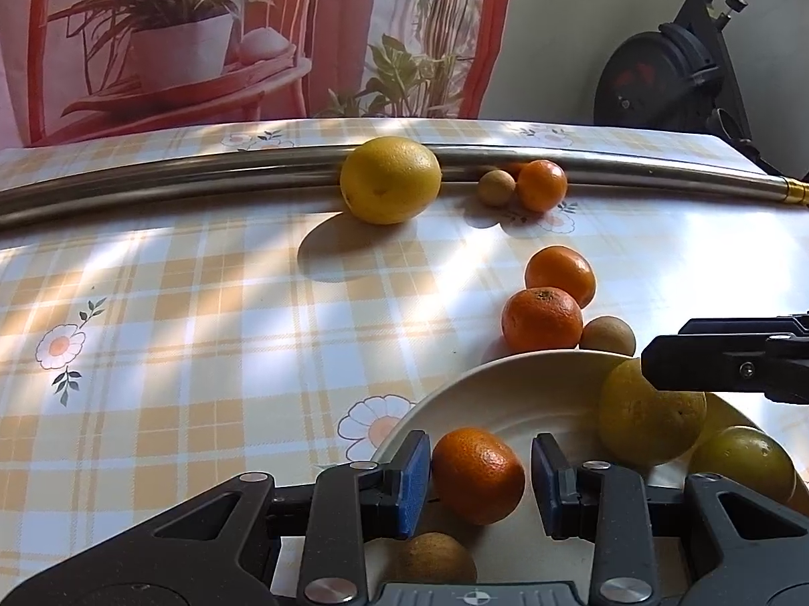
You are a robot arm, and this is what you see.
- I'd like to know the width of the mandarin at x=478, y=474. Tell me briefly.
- The mandarin at x=478, y=474: about 1.2 inches.
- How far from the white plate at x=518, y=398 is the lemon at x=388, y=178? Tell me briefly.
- 5.7 inches
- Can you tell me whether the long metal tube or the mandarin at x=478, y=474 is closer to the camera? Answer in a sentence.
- The mandarin is the nearer one.
